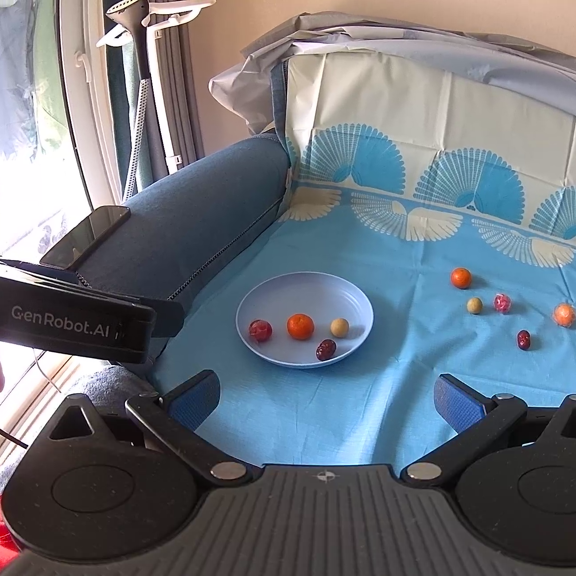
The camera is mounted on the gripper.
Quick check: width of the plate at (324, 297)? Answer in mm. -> 198 millimeters
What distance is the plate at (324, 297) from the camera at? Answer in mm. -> 531 millimeters
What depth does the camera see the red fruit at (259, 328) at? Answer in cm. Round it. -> 45 centimeters
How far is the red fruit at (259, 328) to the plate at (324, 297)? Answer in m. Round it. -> 0.13 meters
